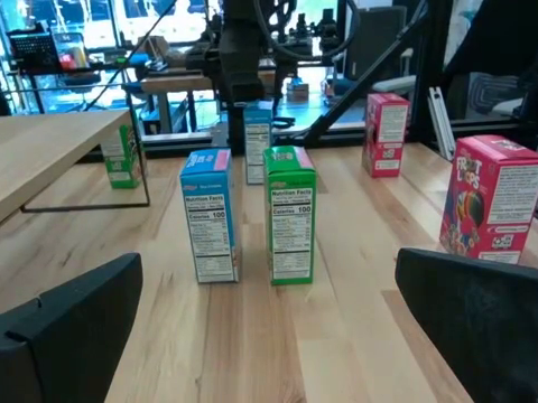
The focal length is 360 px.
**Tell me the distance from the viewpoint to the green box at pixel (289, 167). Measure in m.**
0.333 m.

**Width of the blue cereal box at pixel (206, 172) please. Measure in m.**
0.047 m.

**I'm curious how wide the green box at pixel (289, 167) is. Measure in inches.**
1.7 in.

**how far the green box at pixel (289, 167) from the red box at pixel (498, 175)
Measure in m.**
0.185 m.

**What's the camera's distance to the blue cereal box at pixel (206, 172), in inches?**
13.2 in.

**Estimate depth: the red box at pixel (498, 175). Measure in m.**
0.320 m.

